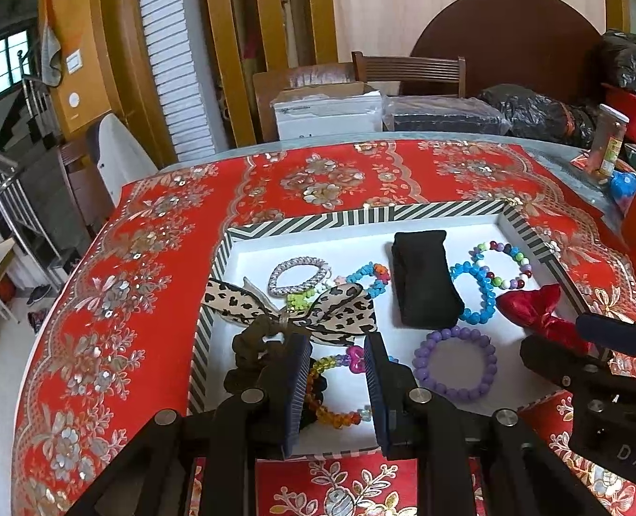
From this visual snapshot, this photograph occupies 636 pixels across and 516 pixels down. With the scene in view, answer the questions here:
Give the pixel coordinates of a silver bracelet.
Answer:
[295,276]

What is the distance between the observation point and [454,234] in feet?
0.996

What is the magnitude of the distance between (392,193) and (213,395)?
1.086ft

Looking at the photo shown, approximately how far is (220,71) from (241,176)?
2.229 feet

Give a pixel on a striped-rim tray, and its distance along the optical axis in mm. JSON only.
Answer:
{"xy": [366, 217], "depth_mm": 301}

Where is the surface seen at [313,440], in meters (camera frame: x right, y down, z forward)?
(-0.005, 0.124, 0.169)

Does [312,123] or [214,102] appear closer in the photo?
[312,123]

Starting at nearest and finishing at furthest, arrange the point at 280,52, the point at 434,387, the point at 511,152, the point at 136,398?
the point at 434,387
the point at 136,398
the point at 511,152
the point at 280,52

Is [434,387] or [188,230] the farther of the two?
[188,230]

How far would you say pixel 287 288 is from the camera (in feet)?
0.891

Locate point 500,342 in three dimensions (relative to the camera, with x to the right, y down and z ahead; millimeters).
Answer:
(153, 71, 201)

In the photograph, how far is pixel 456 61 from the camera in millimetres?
718

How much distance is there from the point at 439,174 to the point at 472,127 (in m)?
0.312

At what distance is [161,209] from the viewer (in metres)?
0.449

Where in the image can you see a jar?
[611, 139]

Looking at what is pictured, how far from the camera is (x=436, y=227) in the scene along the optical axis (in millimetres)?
311

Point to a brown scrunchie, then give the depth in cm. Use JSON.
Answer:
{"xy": [253, 337], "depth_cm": 20.0}

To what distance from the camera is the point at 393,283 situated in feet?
0.868

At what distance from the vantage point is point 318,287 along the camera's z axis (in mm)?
272

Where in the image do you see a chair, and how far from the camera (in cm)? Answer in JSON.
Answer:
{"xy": [408, 69], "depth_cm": 75.3}

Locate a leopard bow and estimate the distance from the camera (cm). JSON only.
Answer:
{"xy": [337, 308], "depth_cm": 21.2}

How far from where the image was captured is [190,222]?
39.8cm

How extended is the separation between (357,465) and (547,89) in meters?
1.445
